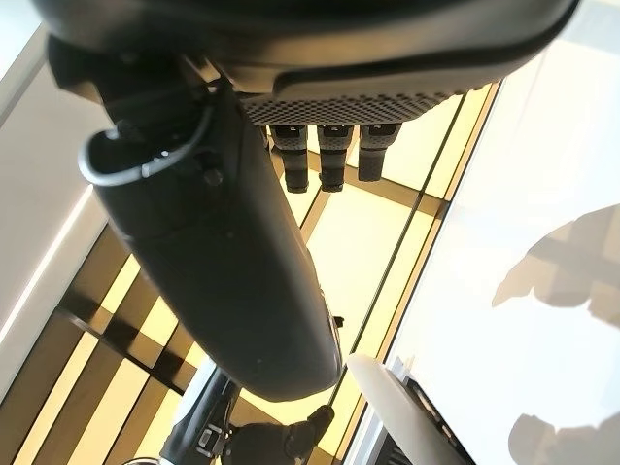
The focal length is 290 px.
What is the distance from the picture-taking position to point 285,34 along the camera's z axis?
4.2cm

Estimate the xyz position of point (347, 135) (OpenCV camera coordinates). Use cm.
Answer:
(1.9, -5.1, 15.7)

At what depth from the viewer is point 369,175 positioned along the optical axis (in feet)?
0.616

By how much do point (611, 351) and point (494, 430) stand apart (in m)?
0.096

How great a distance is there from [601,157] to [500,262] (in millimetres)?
118

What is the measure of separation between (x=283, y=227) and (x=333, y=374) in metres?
0.055

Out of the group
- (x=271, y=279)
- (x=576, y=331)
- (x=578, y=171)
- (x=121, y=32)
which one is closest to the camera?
(x=121, y=32)

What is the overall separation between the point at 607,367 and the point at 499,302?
0.130 m

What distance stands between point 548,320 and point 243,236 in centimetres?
20.0

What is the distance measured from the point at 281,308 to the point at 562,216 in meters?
0.230

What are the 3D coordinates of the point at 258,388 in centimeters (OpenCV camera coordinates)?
(-1.4, 4.2, 7.7)

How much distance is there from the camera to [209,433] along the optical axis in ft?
0.831

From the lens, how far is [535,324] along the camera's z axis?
0.183m

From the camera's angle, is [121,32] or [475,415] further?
[475,415]

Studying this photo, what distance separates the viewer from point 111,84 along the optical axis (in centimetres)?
4.4

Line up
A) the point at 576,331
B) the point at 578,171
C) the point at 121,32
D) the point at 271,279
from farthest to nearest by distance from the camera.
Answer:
1. the point at 578,171
2. the point at 576,331
3. the point at 271,279
4. the point at 121,32

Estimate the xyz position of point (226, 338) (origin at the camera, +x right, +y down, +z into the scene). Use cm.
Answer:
(-1.9, 2.3, 6.5)

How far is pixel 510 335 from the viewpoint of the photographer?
0.682 ft

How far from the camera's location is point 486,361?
22.7 cm

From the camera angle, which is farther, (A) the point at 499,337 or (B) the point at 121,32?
(A) the point at 499,337

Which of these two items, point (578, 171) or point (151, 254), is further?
point (578, 171)

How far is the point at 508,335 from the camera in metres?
0.211

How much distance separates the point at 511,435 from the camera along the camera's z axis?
0.535 feet
